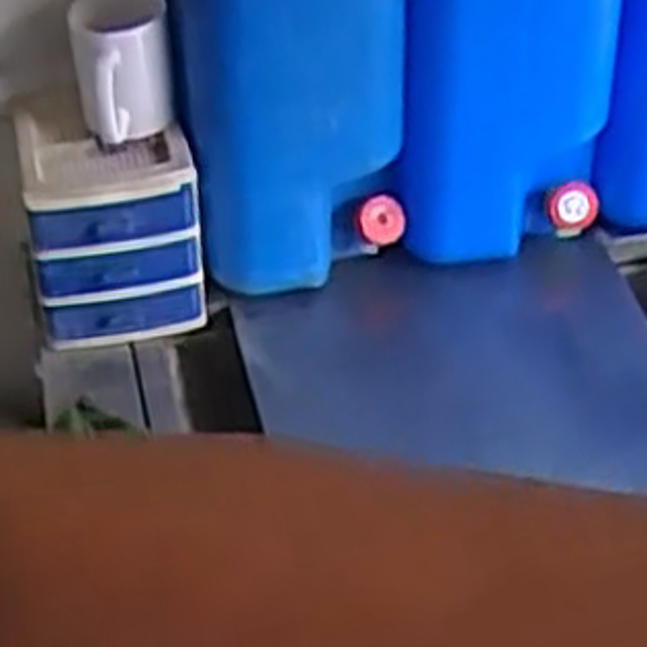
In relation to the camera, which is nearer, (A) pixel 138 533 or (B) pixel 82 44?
(A) pixel 138 533

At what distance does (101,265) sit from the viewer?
1.106m

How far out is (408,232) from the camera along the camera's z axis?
122.6 centimetres

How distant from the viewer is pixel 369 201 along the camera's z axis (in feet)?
3.883

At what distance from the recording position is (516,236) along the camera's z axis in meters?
1.258

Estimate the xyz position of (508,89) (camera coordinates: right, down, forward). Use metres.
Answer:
(0.146, -0.188, 1.135)

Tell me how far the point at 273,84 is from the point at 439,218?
22.1 cm

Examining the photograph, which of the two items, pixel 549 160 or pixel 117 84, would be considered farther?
pixel 549 160

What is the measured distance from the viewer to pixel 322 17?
41.10 inches

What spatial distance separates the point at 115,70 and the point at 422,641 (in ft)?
2.707

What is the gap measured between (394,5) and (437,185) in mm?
188

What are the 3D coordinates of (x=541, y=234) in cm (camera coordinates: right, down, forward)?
(19.5, -8.0, 127.5)

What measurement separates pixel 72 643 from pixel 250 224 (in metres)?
0.866

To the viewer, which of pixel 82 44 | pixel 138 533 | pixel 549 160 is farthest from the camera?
pixel 549 160

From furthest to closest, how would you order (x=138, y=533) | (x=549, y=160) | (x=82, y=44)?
1. (x=549, y=160)
2. (x=82, y=44)
3. (x=138, y=533)

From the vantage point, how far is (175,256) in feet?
3.688

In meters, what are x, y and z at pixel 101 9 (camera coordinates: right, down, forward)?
(-0.178, -0.251, 1.086)

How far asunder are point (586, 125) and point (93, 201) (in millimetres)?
419

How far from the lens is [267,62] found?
105.8cm

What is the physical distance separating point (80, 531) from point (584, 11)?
88.2 centimetres

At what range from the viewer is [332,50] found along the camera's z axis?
106.4 cm

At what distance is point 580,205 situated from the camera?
1225 mm
